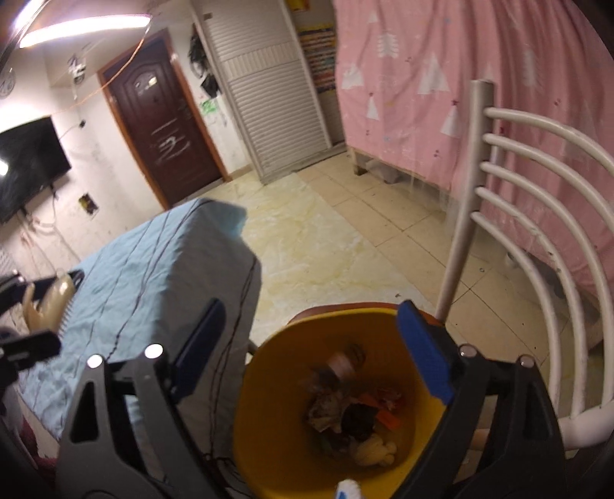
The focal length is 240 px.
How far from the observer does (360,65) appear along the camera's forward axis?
3.695 feet

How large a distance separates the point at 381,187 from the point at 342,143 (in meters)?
0.897

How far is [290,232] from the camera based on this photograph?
1513 millimetres

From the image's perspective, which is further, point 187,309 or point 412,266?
point 412,266

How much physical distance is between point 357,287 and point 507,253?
760 millimetres

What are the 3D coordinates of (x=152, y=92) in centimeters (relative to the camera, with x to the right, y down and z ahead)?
(-172.9, -163.2, 174.2)

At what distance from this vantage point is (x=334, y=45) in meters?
1.654

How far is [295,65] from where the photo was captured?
1638mm

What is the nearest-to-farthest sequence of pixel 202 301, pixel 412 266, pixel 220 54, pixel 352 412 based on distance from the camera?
pixel 202 301 < pixel 352 412 < pixel 412 266 < pixel 220 54

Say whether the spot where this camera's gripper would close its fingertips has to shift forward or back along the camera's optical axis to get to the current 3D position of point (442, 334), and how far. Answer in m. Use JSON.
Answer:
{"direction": "back", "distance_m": 0.050}

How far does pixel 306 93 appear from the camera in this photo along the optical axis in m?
1.823

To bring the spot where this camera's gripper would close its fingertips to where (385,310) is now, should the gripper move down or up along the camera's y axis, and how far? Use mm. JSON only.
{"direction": "down", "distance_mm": 36}

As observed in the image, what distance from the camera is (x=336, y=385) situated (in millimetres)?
353

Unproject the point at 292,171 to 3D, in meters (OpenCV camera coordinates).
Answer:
(-0.179, -0.679, 2.195)

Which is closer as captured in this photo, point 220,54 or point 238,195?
point 220,54

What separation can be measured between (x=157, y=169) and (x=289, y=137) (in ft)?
5.189

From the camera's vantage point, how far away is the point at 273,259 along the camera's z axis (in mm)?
1358

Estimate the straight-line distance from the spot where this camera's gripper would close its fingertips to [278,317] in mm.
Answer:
986

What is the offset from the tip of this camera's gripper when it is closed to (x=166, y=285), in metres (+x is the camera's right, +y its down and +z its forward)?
(-0.149, 0.007, 0.078)

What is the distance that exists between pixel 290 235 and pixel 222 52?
5.310 ft

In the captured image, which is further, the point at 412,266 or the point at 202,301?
the point at 412,266

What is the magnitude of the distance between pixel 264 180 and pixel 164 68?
181.2 centimetres

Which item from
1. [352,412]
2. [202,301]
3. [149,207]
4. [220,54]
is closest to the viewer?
[202,301]

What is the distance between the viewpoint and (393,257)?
3.676 ft

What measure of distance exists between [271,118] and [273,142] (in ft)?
0.771

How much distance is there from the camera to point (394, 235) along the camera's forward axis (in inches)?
48.55

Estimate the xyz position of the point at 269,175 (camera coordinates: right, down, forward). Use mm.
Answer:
(-386, -627, 2146)
